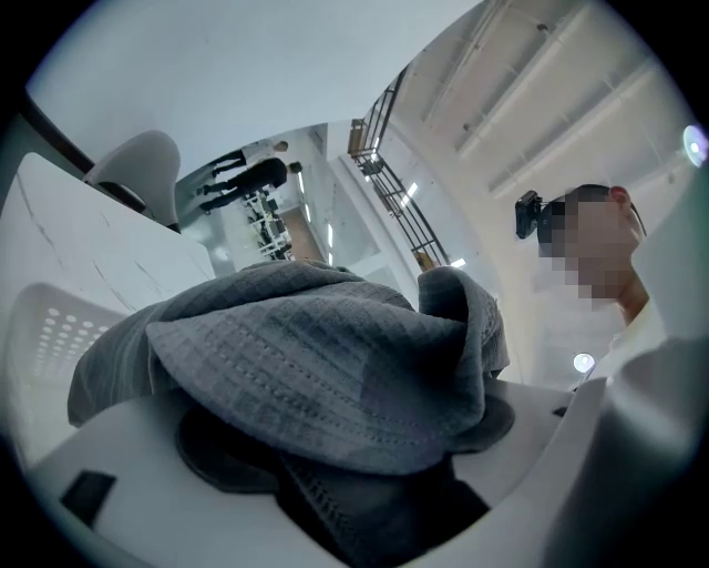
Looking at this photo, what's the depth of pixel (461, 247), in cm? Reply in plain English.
The distance between the lens and pixel (461, 247) is 511.7 centimeters.

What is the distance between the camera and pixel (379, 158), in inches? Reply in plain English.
Pixel (379, 158) has a depth from the camera of 141.4 inches.

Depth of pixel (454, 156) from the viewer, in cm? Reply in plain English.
The camera is separated from pixel (454, 156) by 381.2 centimeters.

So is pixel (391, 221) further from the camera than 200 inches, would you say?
nope

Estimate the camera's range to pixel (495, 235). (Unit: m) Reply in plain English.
Relative to the camera, pixel (495, 235) sits at a depth of 3.739 meters.

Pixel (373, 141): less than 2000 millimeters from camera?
nope

